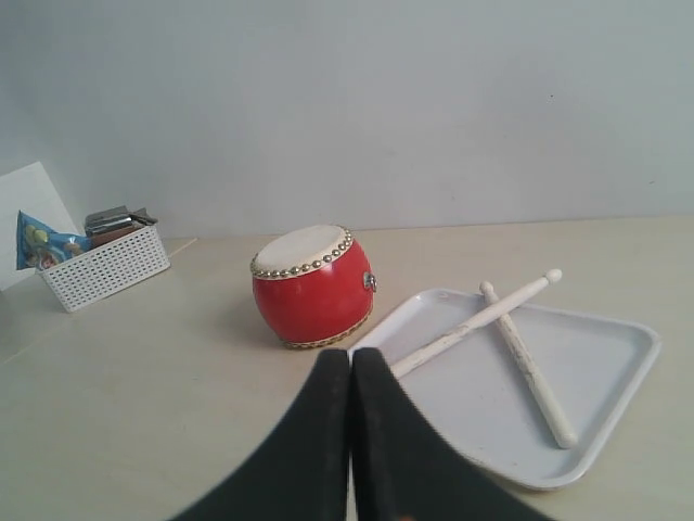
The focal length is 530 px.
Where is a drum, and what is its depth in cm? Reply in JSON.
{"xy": [311, 287], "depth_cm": 57.8}
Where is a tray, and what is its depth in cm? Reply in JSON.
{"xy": [607, 423], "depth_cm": 38.4}
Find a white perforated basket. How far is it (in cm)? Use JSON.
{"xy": [107, 269], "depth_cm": 101.1}
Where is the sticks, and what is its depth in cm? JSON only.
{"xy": [477, 321], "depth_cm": 52.2}
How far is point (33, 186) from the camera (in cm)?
141.5
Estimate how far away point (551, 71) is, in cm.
62.6
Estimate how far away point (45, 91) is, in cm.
121.7
